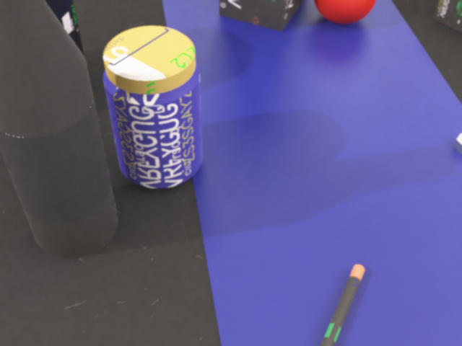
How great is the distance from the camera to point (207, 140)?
0.485 meters

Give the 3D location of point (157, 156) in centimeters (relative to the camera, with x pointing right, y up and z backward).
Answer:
(-5.3, 1.2, -41.5)

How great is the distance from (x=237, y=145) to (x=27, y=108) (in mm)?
209

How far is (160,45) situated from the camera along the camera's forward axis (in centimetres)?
39.2

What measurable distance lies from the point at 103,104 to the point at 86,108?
188 millimetres

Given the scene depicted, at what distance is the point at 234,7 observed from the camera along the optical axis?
598mm

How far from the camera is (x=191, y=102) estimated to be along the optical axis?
0.399 meters

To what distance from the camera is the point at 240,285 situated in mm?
390

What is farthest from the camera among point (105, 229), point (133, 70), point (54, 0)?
point (54, 0)

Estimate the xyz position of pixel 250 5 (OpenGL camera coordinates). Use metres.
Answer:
(0.020, 0.169, -0.589)

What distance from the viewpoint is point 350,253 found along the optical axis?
409 mm

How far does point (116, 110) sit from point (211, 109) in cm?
13.1

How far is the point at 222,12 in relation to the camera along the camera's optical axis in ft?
1.999

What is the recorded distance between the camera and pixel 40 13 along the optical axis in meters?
0.291

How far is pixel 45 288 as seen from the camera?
15.23 inches

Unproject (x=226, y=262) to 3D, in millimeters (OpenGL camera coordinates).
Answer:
(-3, -61, -402)

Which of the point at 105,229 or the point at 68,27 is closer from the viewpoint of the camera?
the point at 105,229

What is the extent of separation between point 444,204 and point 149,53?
244 millimetres

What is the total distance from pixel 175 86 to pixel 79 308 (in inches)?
6.18

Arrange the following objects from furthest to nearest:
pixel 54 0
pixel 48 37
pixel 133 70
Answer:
pixel 54 0, pixel 133 70, pixel 48 37

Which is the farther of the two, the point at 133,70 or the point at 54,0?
the point at 54,0

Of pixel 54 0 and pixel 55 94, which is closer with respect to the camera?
pixel 55 94

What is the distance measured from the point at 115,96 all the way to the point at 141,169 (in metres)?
0.065
